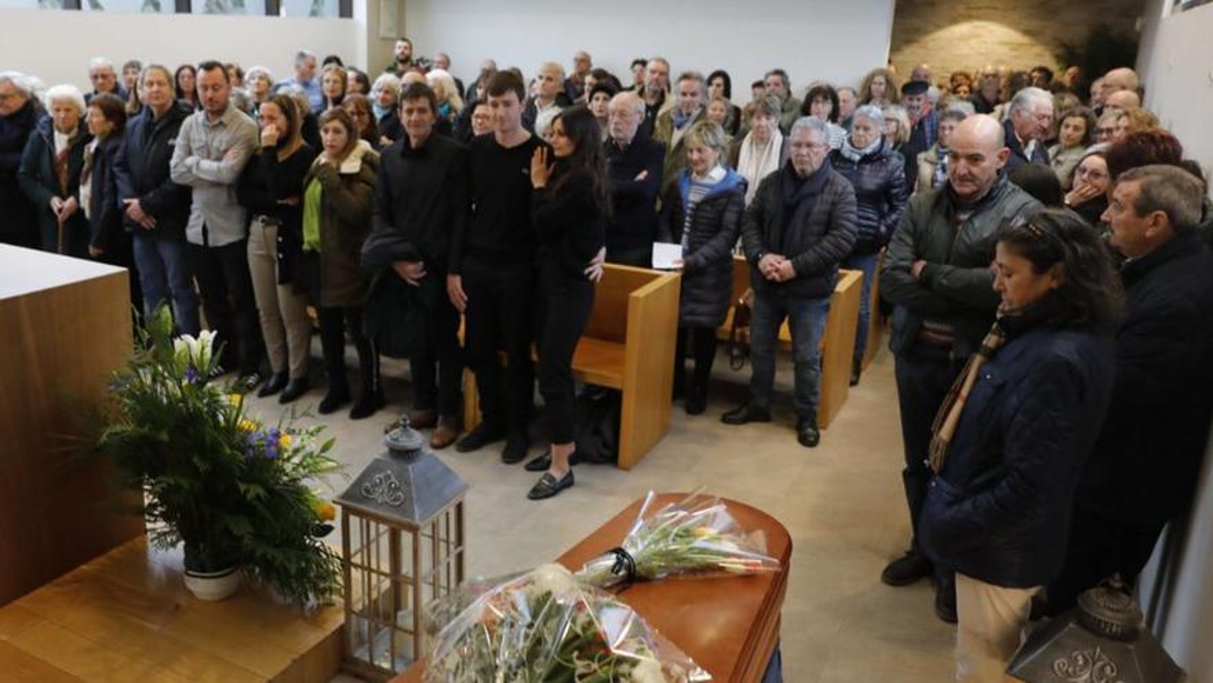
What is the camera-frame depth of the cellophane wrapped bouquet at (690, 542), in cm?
184.2
